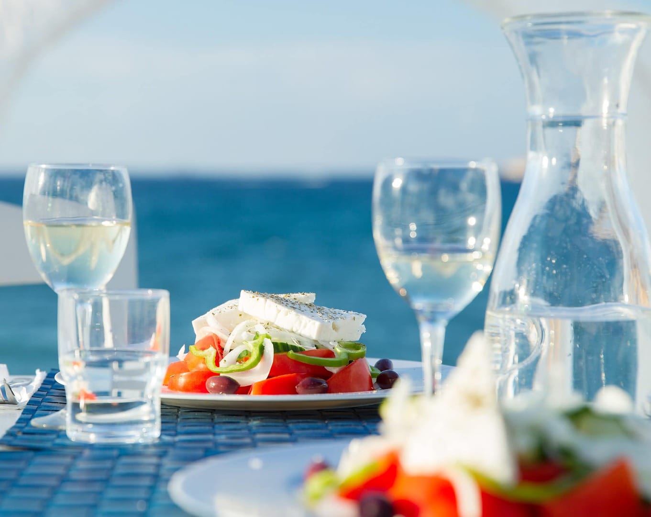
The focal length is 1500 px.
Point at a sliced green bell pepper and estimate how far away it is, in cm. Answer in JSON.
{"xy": [339, 357], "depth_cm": 103.9}
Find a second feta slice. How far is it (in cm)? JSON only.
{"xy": [303, 316], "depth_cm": 106.0}
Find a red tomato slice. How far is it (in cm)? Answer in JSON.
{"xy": [300, 366], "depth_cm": 103.8}
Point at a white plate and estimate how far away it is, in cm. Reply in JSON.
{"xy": [297, 400], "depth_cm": 95.0}
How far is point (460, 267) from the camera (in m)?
0.831
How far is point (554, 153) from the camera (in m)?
0.909
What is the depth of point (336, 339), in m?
1.070
